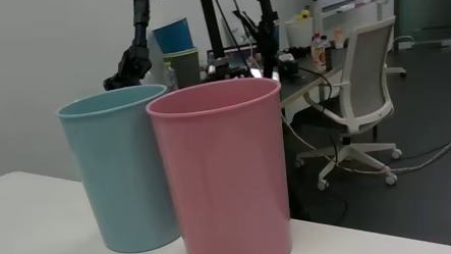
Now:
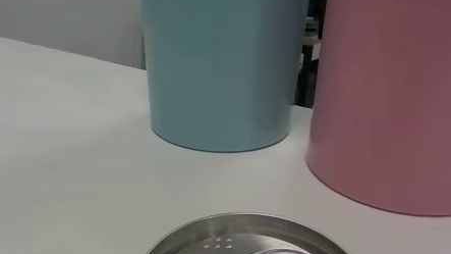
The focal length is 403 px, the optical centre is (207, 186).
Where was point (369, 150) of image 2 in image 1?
[198, 248]
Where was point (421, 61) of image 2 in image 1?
[199, 205]
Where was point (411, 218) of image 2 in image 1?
out of view
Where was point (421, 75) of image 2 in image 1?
[202, 211]
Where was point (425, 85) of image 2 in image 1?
[205, 216]
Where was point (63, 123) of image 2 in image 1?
[51, 245]
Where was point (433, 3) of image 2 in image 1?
[192, 181]
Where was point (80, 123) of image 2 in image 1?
[61, 243]
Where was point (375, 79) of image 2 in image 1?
[186, 213]
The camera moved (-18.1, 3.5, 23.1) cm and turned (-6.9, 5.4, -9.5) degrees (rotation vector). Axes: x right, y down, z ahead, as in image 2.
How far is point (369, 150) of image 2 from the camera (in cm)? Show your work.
Match in image 1: (198, 248)
Lens distortion: small
Corrected for the turn = (198, 248) rotated by (6.9, -5.4, 9.5) degrees = (154, 194)
Shift in x = 154 - 369 = -215 px
Pixels from centre = 154 - 207 = -53 px
Depth = (focal length * move right - pixels from centre * move ahead) / shift = (403 * (-18.1) - (-53) * 23.1) / (-215) = (-7294.3 - (-1224.3)) / (-215) = -6070 / (-215) = 28.2 cm
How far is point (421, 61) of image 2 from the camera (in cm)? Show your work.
Match in image 1: (199, 205)
Lens distortion: small
Corrected for the turn = (199, 205) rotated by (6.9, -5.4, 9.5) degrees = (162, 152)
Shift in x = 162 - 421 = -259 px
Pixels from centre = 162 - 207 = -45 px
Depth = (focal length * move right - pixels from centre * move ahead) / shift = (403 * (-18.1) - (-45) * 23.1) / (-259) = (-7294.3 - (-1039.5)) / (-259) = -6254.8 / (-259) = 24.1 cm
